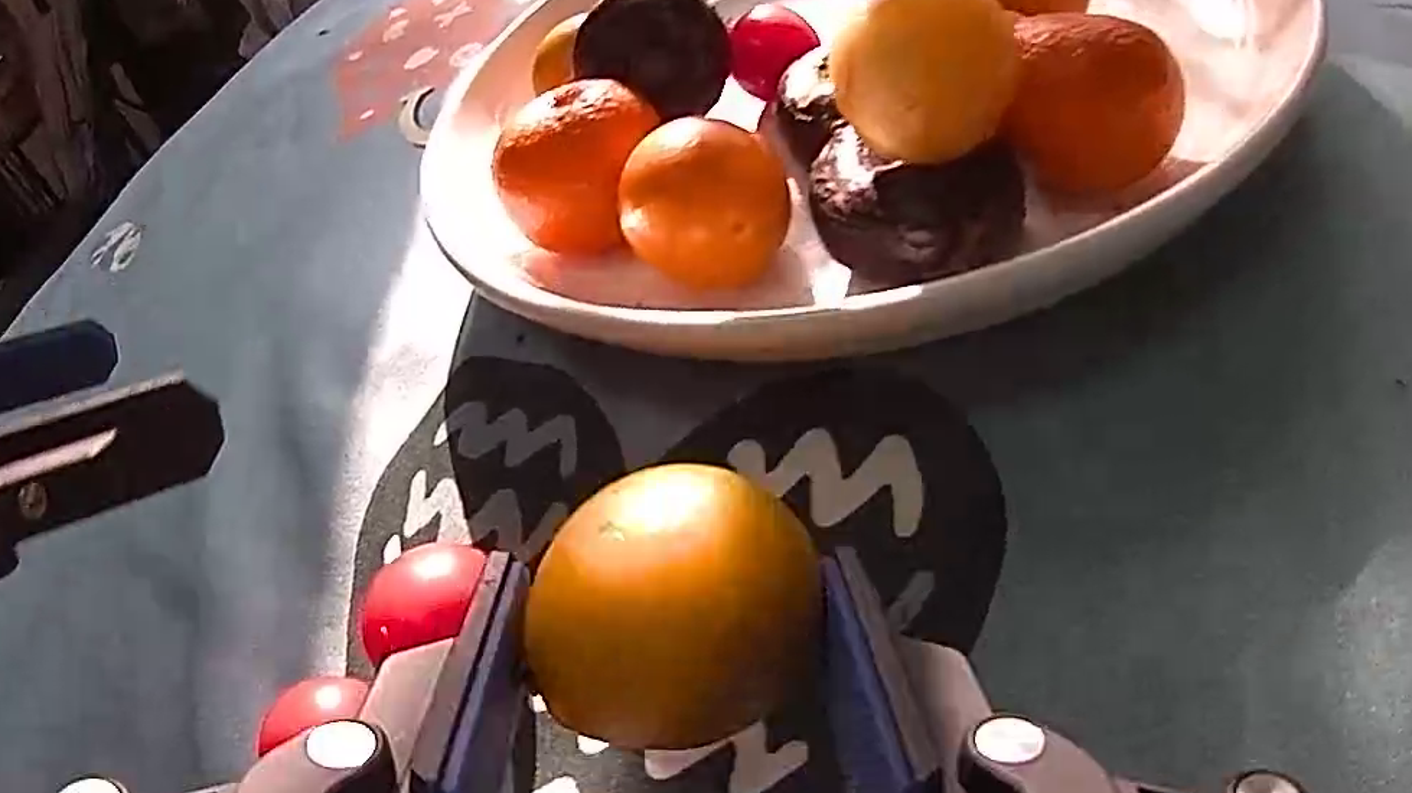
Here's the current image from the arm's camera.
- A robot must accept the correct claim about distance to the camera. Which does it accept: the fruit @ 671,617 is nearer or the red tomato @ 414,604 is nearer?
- The fruit is nearer.
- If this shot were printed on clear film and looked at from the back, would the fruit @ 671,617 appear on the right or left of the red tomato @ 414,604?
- Left.
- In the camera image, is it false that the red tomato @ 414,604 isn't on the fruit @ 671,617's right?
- No.
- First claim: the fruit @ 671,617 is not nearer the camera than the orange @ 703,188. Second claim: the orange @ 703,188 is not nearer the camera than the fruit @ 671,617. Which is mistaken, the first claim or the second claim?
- The first claim.
